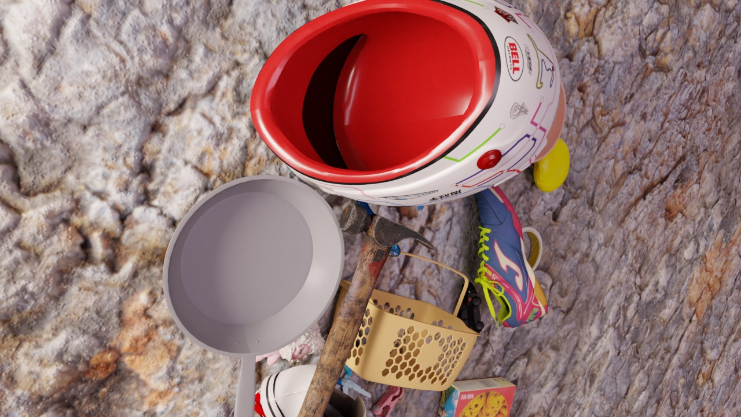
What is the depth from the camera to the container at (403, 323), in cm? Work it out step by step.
Opposite edges: (442, 263), (398, 386)
Physical size across the line of sight ≈ 18.1 cm
Size in the image = √((442 - 398)² + (386 - 263)²) = 131 px
Focal length ≈ 530 px
Depth = focal length × physical size / size in the image = 530 × 18.1 / 131 = 73.2 cm
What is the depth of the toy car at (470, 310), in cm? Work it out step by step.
Opposite edges: (469, 282), (479, 333)
Physical size across the line of sight ≈ 8.3 cm
Size in the image = √((479 - 469)² + (333 - 282)²) = 52 px
Depth = focal length × physical size / size in the image = 530 × 8.3 / 52 = 84.6 cm
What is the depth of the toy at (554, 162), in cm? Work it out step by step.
Opposite edges: (569, 152), (536, 186)
Physical size across the line of sight ≈ 7.9 cm
Size in the image = √((569 - 536)² + (186 - 152)²) = 47 px
Depth = focal length × physical size / size in the image = 530 × 7.9 / 47 = 89.1 cm
